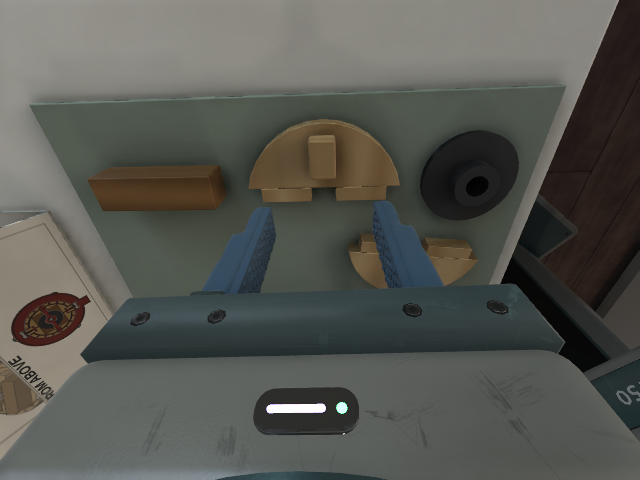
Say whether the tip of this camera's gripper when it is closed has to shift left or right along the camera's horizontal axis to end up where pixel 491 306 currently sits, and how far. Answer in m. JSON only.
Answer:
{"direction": "right", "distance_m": 0.041}

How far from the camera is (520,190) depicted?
0.25 m

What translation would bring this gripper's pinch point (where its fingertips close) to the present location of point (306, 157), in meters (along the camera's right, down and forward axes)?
(-0.013, -0.055, 0.061)

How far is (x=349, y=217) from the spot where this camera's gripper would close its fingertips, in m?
0.11

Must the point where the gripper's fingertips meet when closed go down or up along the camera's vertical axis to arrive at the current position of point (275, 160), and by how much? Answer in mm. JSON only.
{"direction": "up", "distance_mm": 53}

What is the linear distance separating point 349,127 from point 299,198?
72 millimetres

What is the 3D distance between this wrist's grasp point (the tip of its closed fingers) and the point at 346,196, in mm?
86

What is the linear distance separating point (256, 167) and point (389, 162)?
109 millimetres

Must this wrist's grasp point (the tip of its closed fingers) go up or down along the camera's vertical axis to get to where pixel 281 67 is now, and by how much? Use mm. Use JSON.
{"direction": "up", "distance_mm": 120}

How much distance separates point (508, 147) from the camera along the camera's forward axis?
226 millimetres

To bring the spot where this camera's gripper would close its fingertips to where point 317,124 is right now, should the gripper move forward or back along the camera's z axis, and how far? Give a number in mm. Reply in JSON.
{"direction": "forward", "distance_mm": 48}

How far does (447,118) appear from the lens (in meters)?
0.22

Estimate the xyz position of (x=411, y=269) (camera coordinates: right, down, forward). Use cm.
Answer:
(3.4, 1.1, 10.2)

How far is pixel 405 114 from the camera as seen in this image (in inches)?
8.69

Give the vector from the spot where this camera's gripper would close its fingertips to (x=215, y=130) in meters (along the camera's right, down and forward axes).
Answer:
(-0.088, -0.079, 0.067)

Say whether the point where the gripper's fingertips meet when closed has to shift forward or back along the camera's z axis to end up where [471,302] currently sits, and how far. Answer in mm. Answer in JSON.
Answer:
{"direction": "back", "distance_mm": 93}

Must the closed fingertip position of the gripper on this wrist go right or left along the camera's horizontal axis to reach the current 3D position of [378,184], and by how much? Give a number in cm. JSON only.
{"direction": "right", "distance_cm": 4.8}

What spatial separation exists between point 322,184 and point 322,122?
1.94 inches

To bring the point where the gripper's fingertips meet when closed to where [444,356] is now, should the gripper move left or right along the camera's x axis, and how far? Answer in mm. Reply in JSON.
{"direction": "right", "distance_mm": 24}

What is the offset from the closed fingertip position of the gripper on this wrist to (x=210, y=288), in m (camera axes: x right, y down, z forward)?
(-0.042, 0.030, -0.062)
